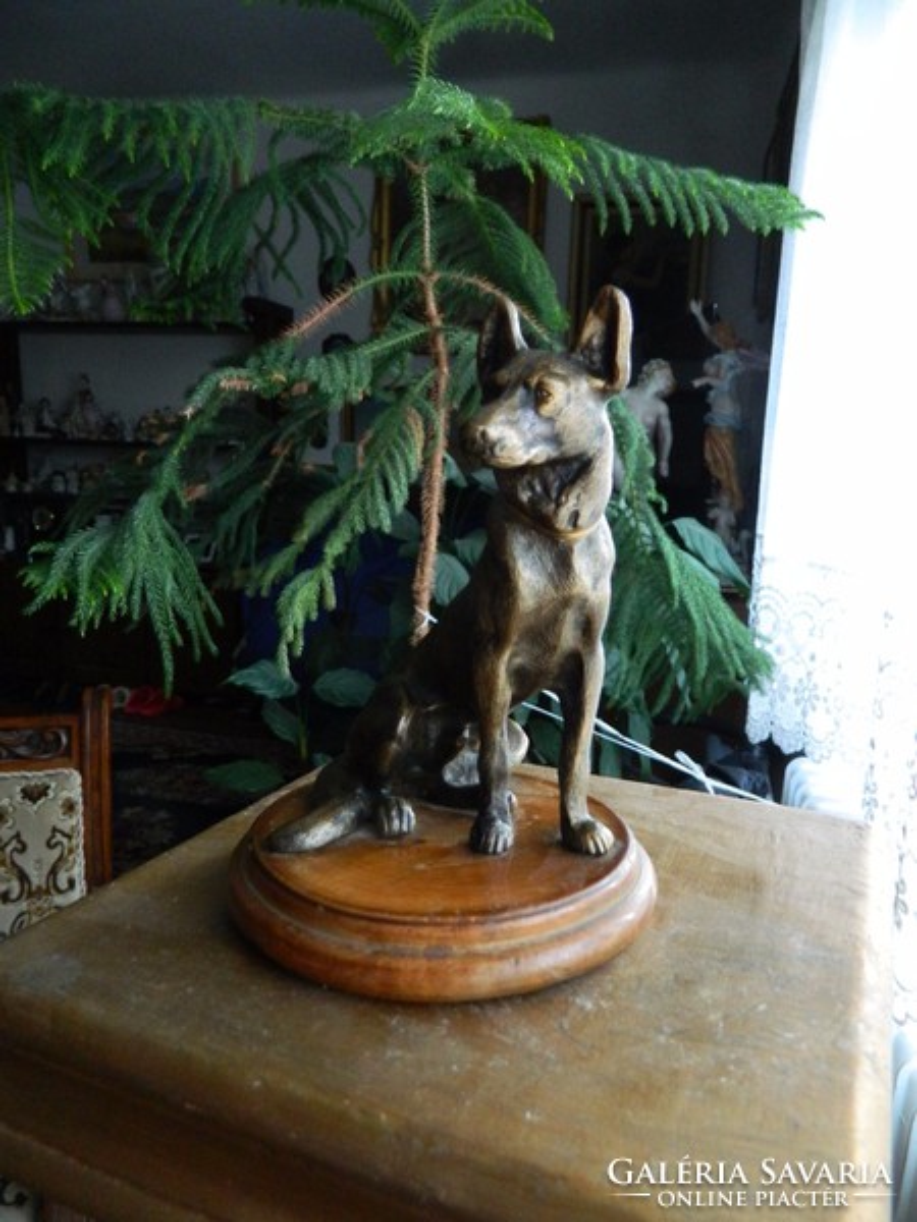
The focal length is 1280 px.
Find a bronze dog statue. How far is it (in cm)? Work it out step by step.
Location: (502, 607)
Edges: (400, 836), (612, 290)
Span in pixels = sqrt((612 - 400)**2 + (836 - 290)**2) = 586 px
Actual span ~ 34.2 cm
Depth = focal length * actual span / span in pixels = 1280 * 34.2 / 586 = 74.7 cm
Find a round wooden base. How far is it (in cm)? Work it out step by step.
Location: (443, 905)
Edges: (231, 909), (655, 897)
Span in pixels = sqrt((655 - 231)**2 + (909 - 897)**2) = 424 px
Actual span ~ 23.4 cm
Depth = focal length * actual span / span in pixels = 1280 * 23.4 / 424 = 70.6 cm
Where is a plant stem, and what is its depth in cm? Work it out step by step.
Location: (433, 432)
Edges: (416, 640), (424, 168)
Span in pixels = sqrt((424 - 416)**2 + (640 - 168)**2) = 472 px
Actual span ~ 32.1 cm
Depth = focal length * actual span / span in pixels = 1280 * 32.1 / 472 = 87.1 cm
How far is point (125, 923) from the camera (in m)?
0.752
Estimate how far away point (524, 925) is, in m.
0.687
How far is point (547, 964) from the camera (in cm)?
68.5
